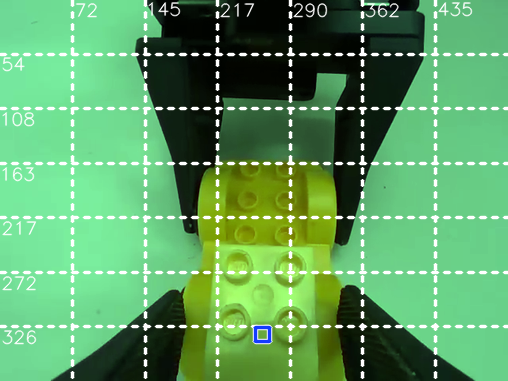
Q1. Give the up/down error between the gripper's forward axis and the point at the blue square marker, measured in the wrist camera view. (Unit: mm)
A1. down 4 mm

